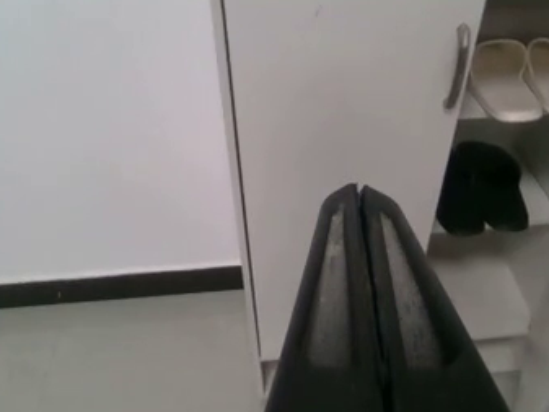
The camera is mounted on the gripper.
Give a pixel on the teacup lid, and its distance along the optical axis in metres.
I can't tell, because I don't see any teacup lid.
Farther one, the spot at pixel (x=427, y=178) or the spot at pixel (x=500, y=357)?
the spot at pixel (x=500, y=357)
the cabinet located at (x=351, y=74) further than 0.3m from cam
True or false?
true
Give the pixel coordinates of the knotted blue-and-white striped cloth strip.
I don't see the knotted blue-and-white striped cloth strip anywhere in the frame.
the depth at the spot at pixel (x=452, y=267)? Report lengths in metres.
about 1.097m
